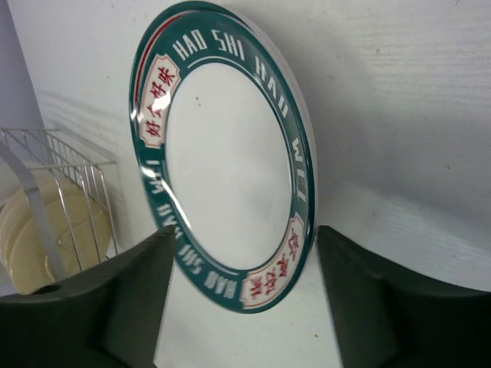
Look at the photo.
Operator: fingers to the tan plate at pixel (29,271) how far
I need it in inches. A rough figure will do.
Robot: 14 in
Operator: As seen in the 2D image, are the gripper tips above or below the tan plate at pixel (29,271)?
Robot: above
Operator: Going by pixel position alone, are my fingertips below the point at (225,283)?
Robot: no
